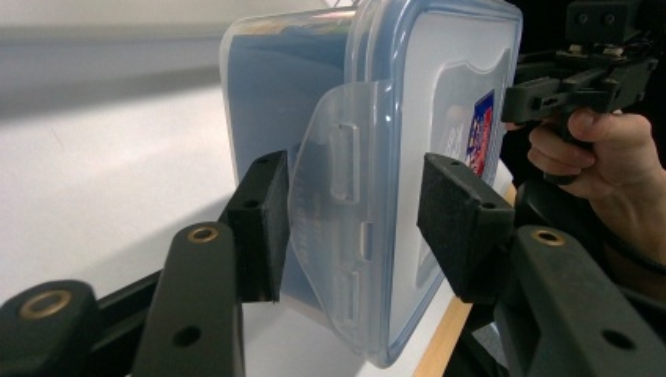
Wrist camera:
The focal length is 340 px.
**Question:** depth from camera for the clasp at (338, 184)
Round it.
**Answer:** about 11 centimeters

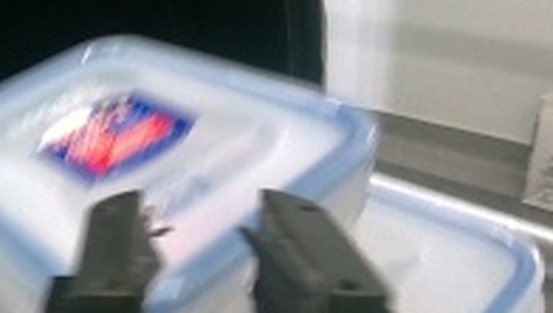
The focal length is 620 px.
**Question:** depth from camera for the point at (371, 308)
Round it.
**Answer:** about 8 centimeters

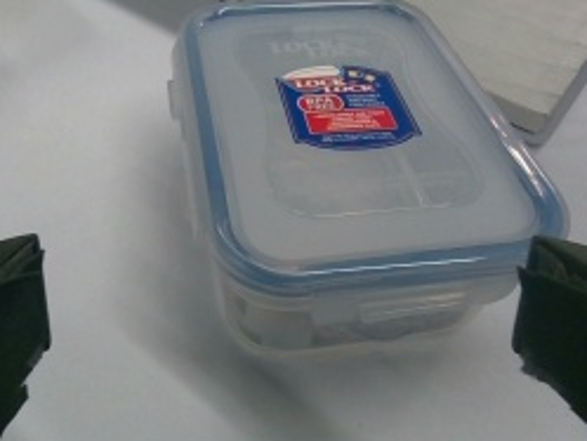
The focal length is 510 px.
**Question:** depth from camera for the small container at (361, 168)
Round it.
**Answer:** about 14 centimeters

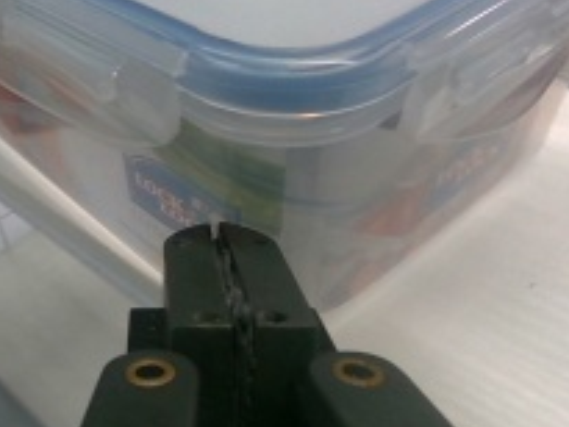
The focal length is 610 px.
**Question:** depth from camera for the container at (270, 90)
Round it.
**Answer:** about 9 centimeters

